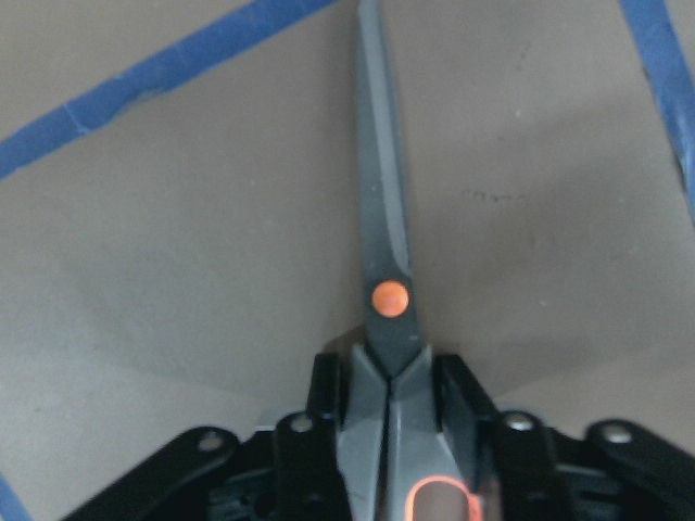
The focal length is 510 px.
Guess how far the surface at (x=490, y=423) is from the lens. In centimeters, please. Around 11.2 centimeters
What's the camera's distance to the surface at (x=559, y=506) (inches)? Around 3.1 inches
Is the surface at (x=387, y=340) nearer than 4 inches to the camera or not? No
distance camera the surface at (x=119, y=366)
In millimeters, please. Around 157 millimeters
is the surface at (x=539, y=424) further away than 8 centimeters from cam Yes
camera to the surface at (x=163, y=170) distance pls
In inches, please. Around 5.6 inches
